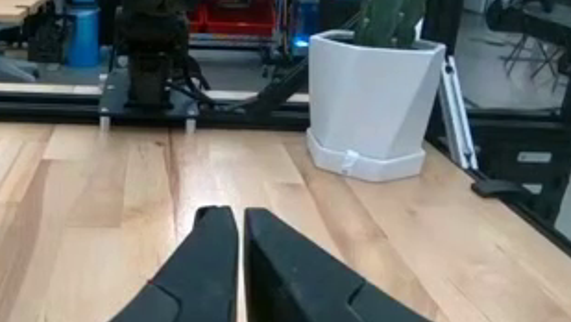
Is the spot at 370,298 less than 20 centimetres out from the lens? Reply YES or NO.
YES

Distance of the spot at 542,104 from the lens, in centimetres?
approximately 98.5 centimetres

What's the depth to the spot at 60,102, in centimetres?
approximately 76.5 centimetres

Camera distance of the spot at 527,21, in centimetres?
approximately 102.3 centimetres

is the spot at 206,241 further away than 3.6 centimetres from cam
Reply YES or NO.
YES

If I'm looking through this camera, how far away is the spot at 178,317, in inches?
approximately 2.6 inches

